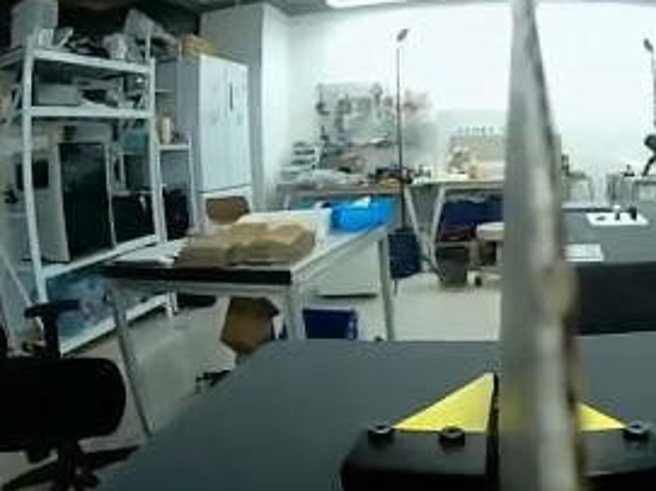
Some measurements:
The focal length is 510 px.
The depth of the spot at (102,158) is 291.7 centimetres.
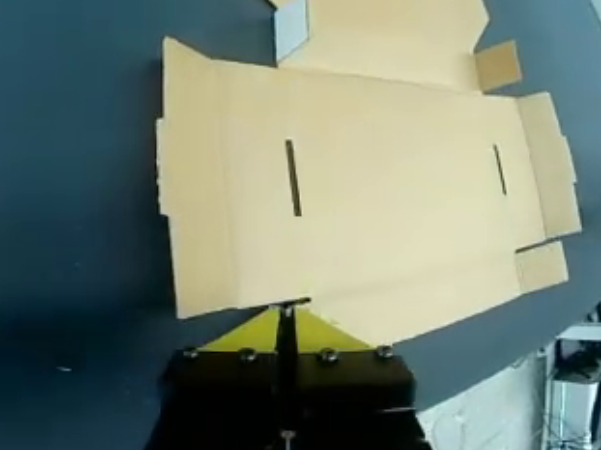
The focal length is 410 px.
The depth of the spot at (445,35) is 31.0 centimetres.
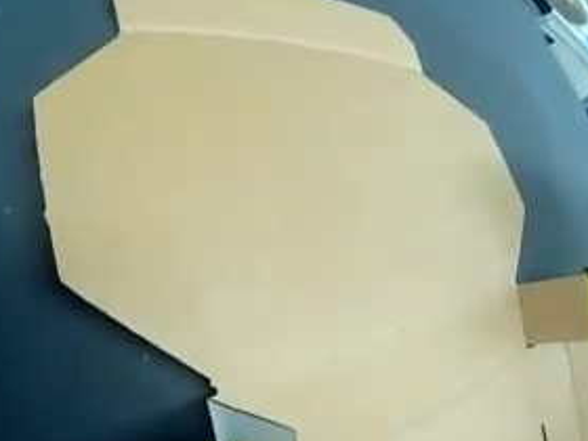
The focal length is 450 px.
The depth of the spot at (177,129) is 15.3 centimetres.
